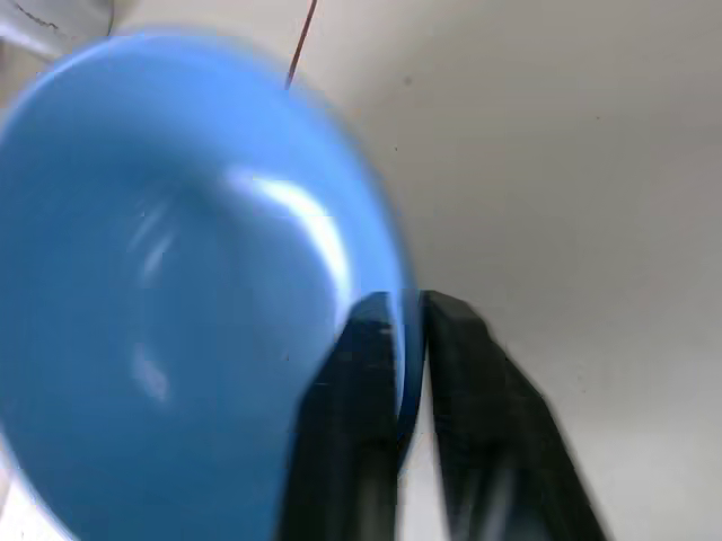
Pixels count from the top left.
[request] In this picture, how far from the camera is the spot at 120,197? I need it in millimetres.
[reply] ~135mm.
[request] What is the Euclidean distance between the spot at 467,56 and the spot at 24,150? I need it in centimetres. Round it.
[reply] ~12cm.
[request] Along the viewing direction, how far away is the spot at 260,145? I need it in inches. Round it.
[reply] ~5in.
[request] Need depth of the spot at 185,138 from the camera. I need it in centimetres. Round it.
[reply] ~12cm.
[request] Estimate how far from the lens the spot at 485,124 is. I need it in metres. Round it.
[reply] ~0.13m.
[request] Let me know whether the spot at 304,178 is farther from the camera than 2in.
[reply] Yes.
